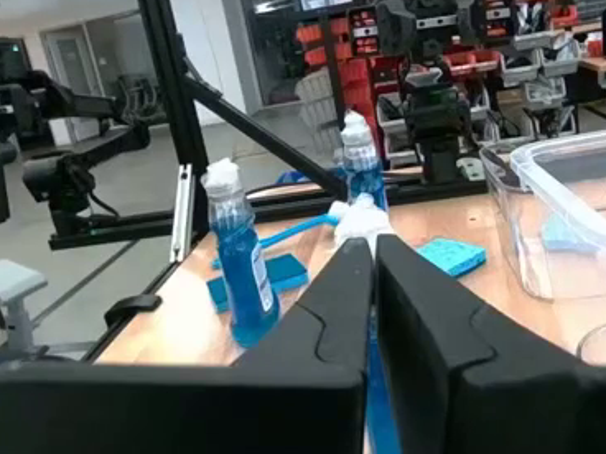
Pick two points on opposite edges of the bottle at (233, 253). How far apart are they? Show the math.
True size ≈ 3.6 cm
Edge pixels: (219, 256), (260, 248)
Size in the image = √((260 - 219)² + (256 - 248)²) = 42 px
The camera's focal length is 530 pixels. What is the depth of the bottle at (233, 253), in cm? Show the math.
Distance = focal length × true size / size in the image = 530 × 3.6 / 42 = 45.4 cm
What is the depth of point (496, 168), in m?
0.48
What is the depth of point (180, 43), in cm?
77.4
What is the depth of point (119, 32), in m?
4.93
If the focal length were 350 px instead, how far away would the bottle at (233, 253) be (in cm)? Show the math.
Distance = focal length × true size / size in the image = 350 × 3.6 / 42 = 30.0 cm
